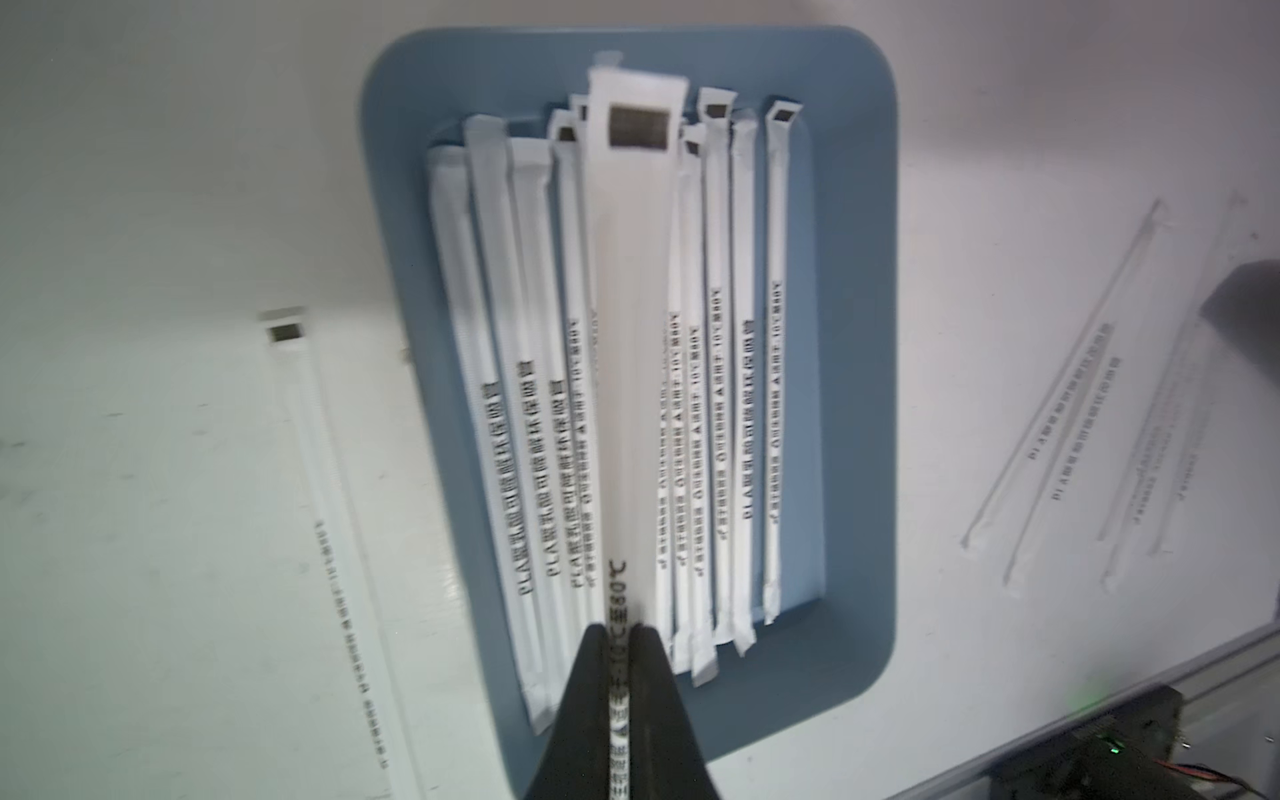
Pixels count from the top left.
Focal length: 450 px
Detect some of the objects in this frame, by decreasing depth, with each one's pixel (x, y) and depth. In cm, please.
1. clear plastic wrapper: [1059, 447], 28.5 cm
2. clear plastic wrapper: [1047, 426], 27.8 cm
3. blue plastic tray: [833, 637], 23.7 cm

